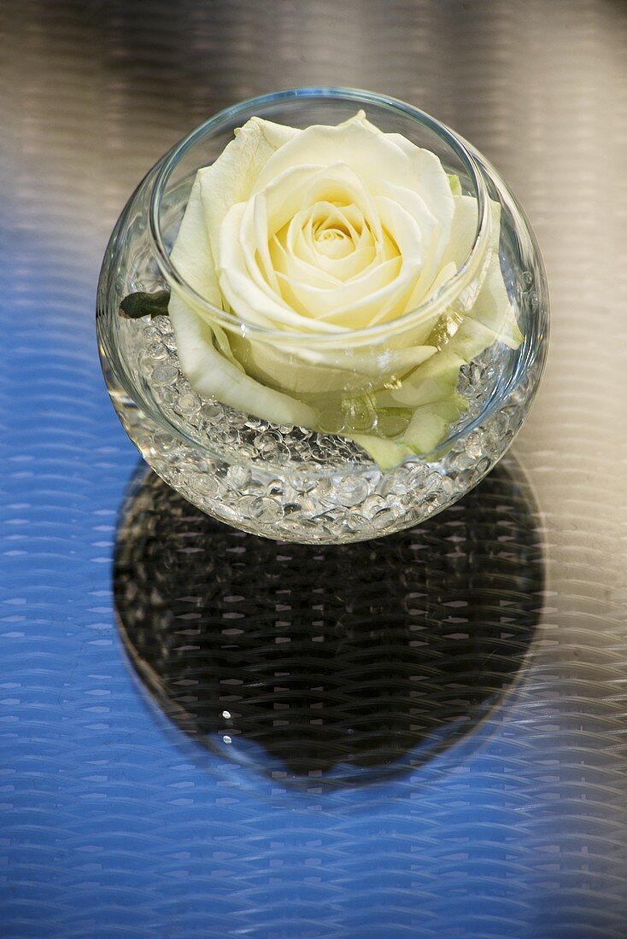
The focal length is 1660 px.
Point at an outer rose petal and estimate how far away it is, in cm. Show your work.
Location: (208, 340)
Endpoints: (192, 188), (258, 415)
Apparent size = sqrt((258 - 192)**2 + (415 - 188)**2) = 236 px
True size ~ 6.0 cm
Distance from the camera = focal length * true size / apparent size = 1660 * 6.0 / 236 = 42.2 cm
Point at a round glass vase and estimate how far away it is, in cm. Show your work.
Location: (300, 457)
Endpoints: (101, 347), (544, 355)
Apparent size = sqrt((544 - 101)**2 + (355 - 347)**2) = 443 px
True size ~ 12.1 cm
Distance from the camera = focal length * true size / apparent size = 1660 * 12.1 / 443 = 45.3 cm
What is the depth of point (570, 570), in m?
0.496
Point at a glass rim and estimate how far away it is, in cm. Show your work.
Location: (339, 335)
Endpoints: (150, 210), (489, 233)
Apparent size = sqrt((489 - 150)**2 + (233 - 210)**2) = 340 px
True size ~ 8.7 cm
Distance from the camera = focal length * true size / apparent size = 1660 * 8.7 / 340 = 42.5 cm
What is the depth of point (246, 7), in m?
0.600
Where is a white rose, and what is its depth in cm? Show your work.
Location: (333, 281)
Endpoints: (214, 162), (459, 411)
Apparent size = sqrt((459 - 214)**2 + (411 - 162)**2) = 349 px
True size ~ 8.9 cm
Distance from the camera = focal length * true size / apparent size = 1660 * 8.9 / 349 = 42.3 cm
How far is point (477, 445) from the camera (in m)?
0.448
